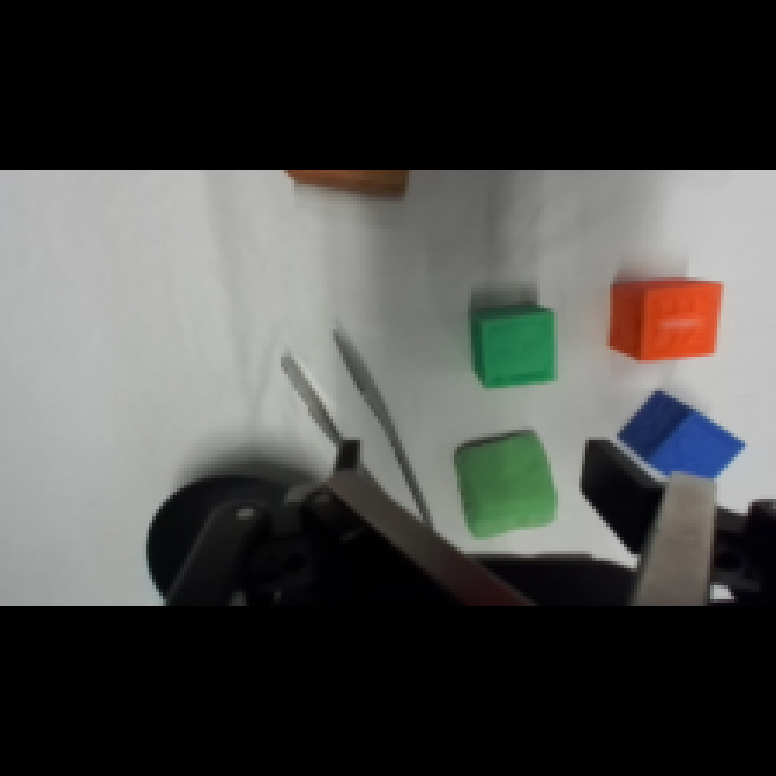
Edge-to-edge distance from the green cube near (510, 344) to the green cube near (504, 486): 6.4 cm
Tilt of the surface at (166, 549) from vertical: 54°
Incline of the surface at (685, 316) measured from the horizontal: 1°
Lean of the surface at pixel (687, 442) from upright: 85°
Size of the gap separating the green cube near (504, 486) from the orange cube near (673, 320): 9.9 cm
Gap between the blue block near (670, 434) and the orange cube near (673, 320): 4.3 cm
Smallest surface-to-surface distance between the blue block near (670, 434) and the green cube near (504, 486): 6.9 cm
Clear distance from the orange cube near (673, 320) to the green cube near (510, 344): 5.8 cm
